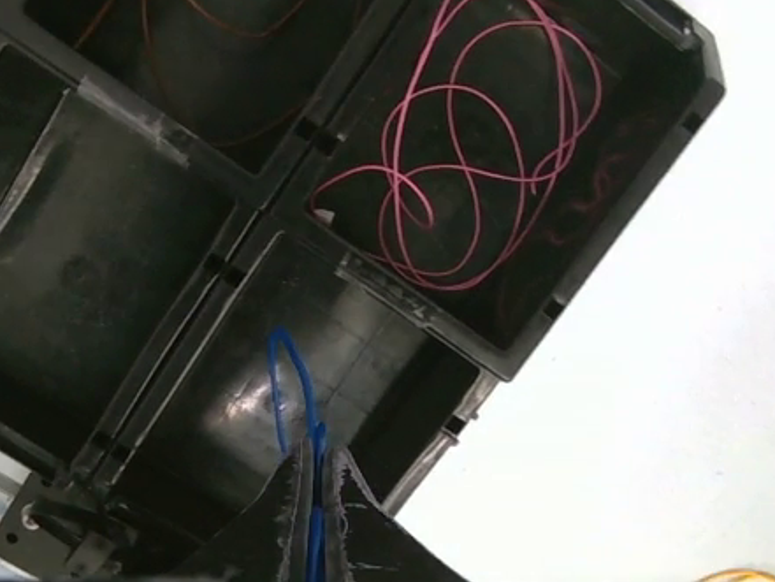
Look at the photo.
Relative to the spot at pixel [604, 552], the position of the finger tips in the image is higher.
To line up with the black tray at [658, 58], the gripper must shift right.
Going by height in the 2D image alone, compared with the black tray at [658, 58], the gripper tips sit lower.
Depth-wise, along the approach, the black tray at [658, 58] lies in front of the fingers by 8.7 in.
